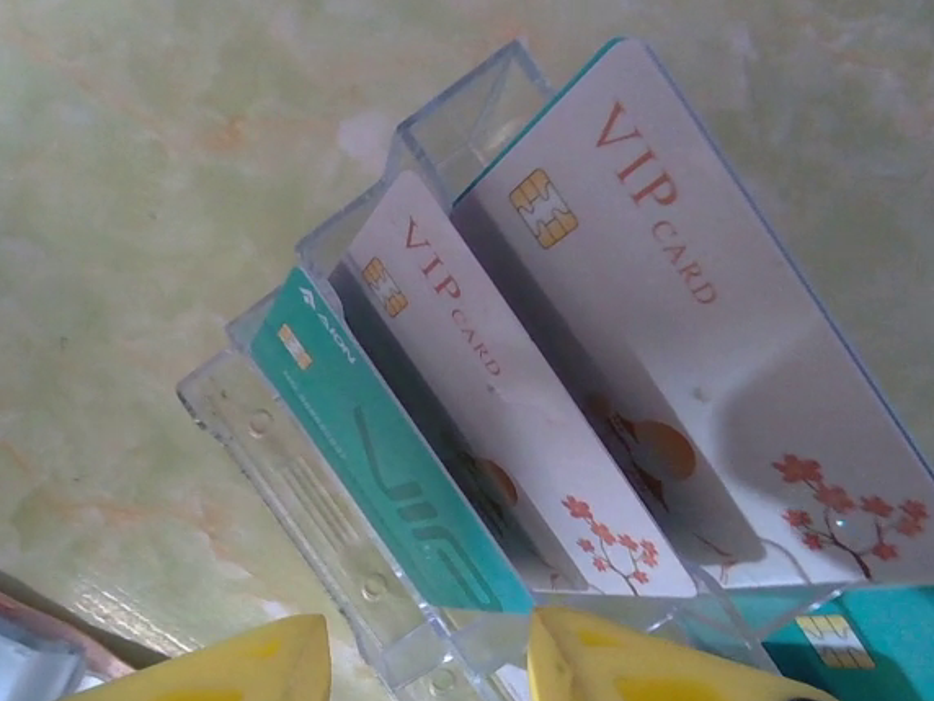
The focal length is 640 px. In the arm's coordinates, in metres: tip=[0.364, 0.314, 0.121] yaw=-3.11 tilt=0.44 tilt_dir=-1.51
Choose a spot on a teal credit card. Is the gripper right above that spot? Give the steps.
Teal credit card: at (395, 473)
Going straight down, the gripper lands at: (430, 552)
Error right in the picture: about -0.007 m
Error up in the picture: about 0.019 m
Picture right, in the arm's axes = (cos(yaw), sin(yaw)) = (cos(-3.11), sin(-3.11)) = (-1.000, -0.032)
Picture up, in the arm's axes = (-sin(yaw), cos(yaw)) = (0.032, -1.000)
Move = error right * picture right + error up * picture up = -0.007 * (-1.000, -0.032) + 0.019 * (0.032, -1.000) = (0.008, -0.019) m
Goal = tip + move = (0.364, 0.314) + (0.008, -0.019) = (0.372, 0.295) m
Length of the move = sqrt(0.008^2 + (-0.019)^2) = 0.021 m
Lined up (within 0.02 m)? 0.021 >= 0.02, so no
